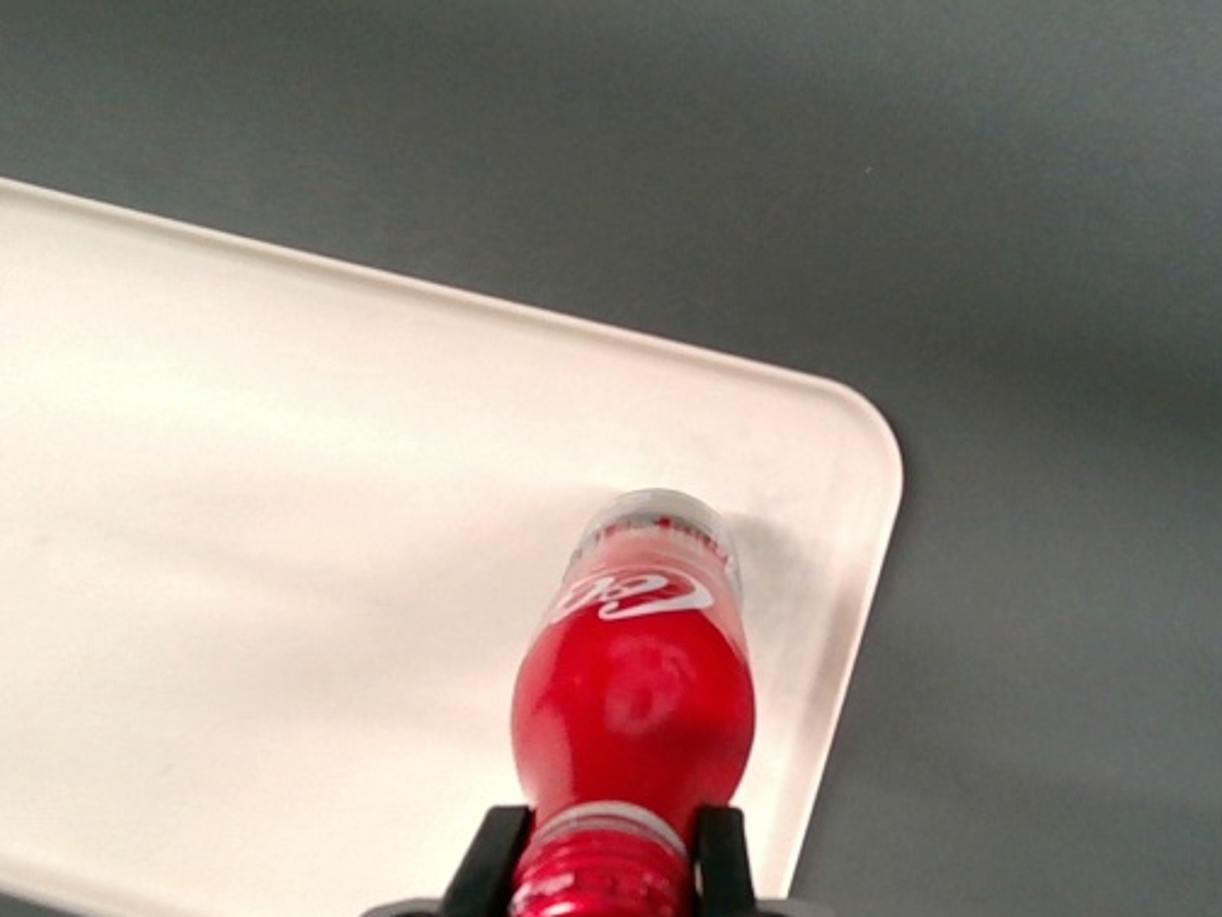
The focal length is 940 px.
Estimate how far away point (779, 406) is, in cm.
32.7
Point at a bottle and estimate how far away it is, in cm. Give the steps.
Pixel: (629, 685)
Edge pixels: (518, 772), (740, 780)
Apparent span = √((740 − 518)² + (780 − 772)²) = 222 px
Real span ≈ 3.9 cm
Distance = focal length × real span / apparent span = 940 × 3.9 / 222 = 16.5 cm
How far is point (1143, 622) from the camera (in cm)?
32.7
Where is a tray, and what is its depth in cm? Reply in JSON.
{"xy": [236, 566], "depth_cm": 34.7}
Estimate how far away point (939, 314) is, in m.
0.32
